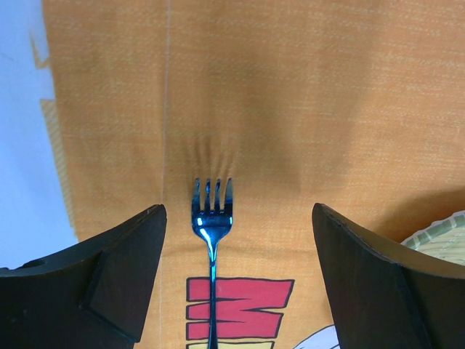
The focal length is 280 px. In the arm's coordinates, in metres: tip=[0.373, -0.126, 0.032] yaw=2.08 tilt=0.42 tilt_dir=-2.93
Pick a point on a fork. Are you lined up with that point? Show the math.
Fork: at (212, 225)
Spot straight below the gripper: (235, 199)
Error right in the picture ≈ -0.013 m
Error up in the picture ≈ -0.018 m
Picture right, in the arm's axes = (cos(yaw), sin(yaw)) = (cos(2.08), sin(2.08)) = (-0.487, 0.873)
Picture up, in the arm's axes = (-sin(yaw), cos(yaw)) = (-0.873, -0.487)
Move = error right · picture right + error up · picture up = -0.013 · (-0.487, 0.873) + (-0.018) · (-0.873, -0.487) = (0.022, -0.003) m
Target = tip + move = (0.373, -0.126) + (0.022, -0.003) = (0.395, -0.129) m
Length of the move = √(0.022² + (-0.003)²) = 0.022 m
Lined up (within 0.02 m)? 0.022 ≥ 0.02, so no
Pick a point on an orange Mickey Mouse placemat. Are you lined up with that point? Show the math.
Orange Mickey Mouse placemat: at (328, 102)
Spot straight below the gripper: (235, 199)
Error right in the picture ≈ 0.046 m
Error up in the picture ≈ 0.053 m
Picture right, in the arm's axes = (cos(yaw), sin(yaw)) = (cos(2.08), sin(2.08)) = (-0.487, 0.873)
Picture up, in the arm's axes = (-sin(yaw), cos(yaw)) = (-0.873, -0.487)
Move = error right · picture right + error up · picture up = 0.046 · (-0.487, 0.873) + 0.053 · (-0.873, -0.487) = (-0.069, 0.014) m
Target = tip + move = (0.373, -0.126) + (-0.069, 0.014) = (0.304, -0.112) m
Length of the move = √((-0.069)² + 0.014²) = 0.070 m
Lined up (within 0.02 m)? 0.070 ≥ 0.02, so no
